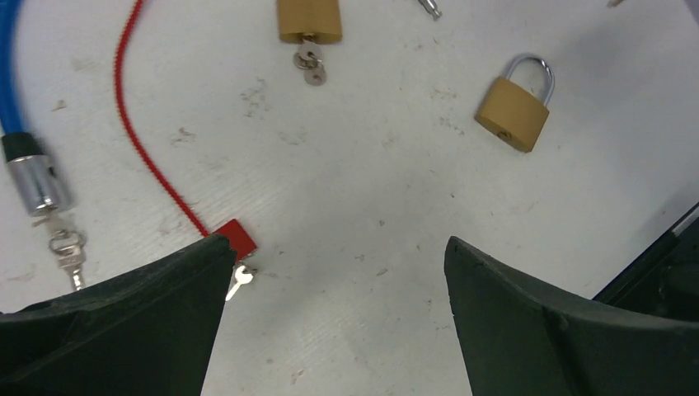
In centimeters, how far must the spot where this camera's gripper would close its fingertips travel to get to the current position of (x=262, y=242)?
17.2

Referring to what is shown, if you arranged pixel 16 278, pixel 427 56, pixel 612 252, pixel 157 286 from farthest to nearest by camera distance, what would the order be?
pixel 612 252, pixel 427 56, pixel 16 278, pixel 157 286

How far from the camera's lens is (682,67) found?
426 mm

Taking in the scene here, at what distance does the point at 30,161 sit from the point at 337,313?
262 mm

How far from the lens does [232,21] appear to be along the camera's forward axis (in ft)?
1.04

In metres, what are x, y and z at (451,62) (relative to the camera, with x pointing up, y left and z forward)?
(0.142, -0.105, 0.360)

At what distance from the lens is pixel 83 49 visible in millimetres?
289

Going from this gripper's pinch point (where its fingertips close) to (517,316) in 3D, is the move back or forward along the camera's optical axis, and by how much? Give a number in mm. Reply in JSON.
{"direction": "back", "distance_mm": 67}

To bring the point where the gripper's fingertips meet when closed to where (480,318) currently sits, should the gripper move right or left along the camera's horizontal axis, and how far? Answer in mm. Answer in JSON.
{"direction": "right", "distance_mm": 45}

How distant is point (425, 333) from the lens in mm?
330

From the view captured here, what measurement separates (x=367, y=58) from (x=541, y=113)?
0.18m

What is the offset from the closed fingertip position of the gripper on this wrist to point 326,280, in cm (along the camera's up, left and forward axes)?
(-5.2, 1.4, 16.5)

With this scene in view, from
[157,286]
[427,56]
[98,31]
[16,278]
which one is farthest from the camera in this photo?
[427,56]

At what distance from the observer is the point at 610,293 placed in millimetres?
374

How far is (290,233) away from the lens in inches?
12.27

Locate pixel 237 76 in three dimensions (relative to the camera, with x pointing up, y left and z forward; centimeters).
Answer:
(11.1, 9.7, 31.4)

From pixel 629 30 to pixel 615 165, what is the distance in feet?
0.54

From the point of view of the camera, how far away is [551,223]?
369 mm

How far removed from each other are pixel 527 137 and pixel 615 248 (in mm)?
164

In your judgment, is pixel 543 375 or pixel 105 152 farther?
pixel 105 152

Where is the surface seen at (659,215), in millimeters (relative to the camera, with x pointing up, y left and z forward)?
(-15, -353, 399)

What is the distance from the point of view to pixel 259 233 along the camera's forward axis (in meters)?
0.31

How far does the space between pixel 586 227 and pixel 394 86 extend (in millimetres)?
254

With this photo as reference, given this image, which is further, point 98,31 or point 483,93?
point 483,93

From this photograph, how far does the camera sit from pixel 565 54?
39.2 centimetres

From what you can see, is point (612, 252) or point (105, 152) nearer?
point (105, 152)

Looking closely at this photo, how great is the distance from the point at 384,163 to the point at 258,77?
0.14 m
